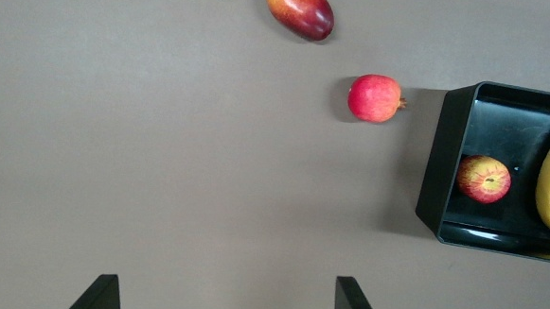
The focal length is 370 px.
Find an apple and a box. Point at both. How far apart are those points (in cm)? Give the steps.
Apple: at (484, 179), depth: about 55.7 cm
Box: at (498, 120), depth: about 60.9 cm
Gap across the image: about 11.1 cm
Depth gap = 60.9 - 55.7 = 5.2 cm
Total distance = sqrt(gap across the image^2 + depth gap^2) = sqrt(11.1^2 + 5.2^2) = 12.3 cm
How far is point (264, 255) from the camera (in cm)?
66.0
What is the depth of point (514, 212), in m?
0.632
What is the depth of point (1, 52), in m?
0.615
